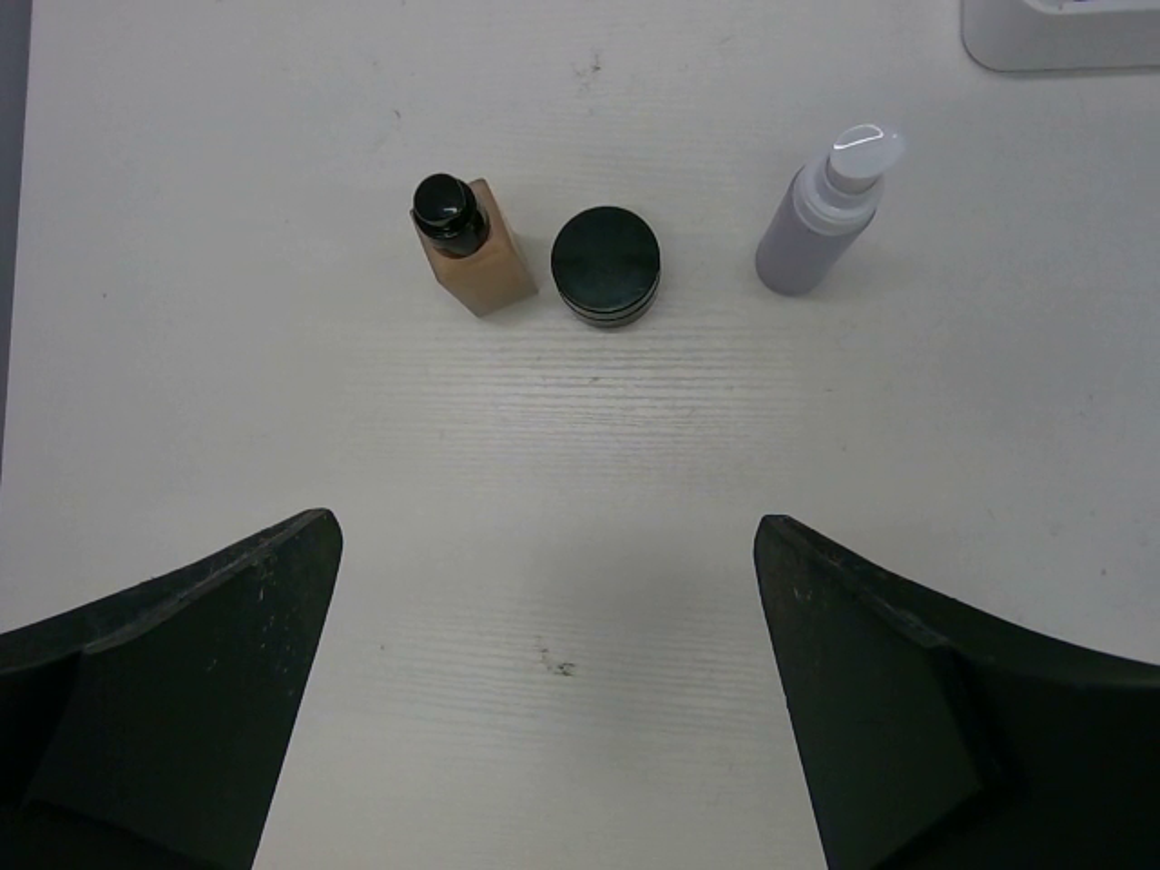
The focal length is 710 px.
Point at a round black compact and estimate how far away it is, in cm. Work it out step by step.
Location: (609, 265)
Endpoints: (551, 267), (660, 267)
Size in the image = 660 - 551 = 109 px
Physical size ≈ 4.4 cm
Distance = focal length · physical size / size in the image = 710 · 4.4 / 109 = 28.7 cm
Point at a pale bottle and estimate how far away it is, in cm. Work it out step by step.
Location: (825, 214)
Endpoints: (787, 186), (865, 226)
Size in the image = √((865 - 787)² + (226 - 186)²) = 88 px
Physical size ≈ 2.9 cm
Distance = focal length · physical size / size in the image = 710 · 2.9 / 88 = 23.4 cm
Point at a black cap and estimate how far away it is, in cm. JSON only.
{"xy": [444, 207], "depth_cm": 22.9}
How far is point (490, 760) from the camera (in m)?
0.317
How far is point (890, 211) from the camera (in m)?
0.307
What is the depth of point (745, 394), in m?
0.311
